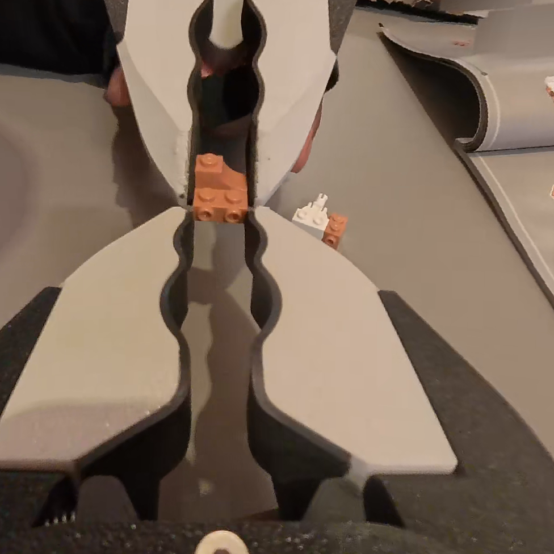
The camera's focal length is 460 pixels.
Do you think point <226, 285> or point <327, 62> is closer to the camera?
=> Point <327, 62>
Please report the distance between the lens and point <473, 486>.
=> 6.7 cm
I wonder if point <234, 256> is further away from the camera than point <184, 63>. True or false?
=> True
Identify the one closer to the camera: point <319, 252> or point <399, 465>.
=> Point <399, 465>
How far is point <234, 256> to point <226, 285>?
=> 1.7 cm
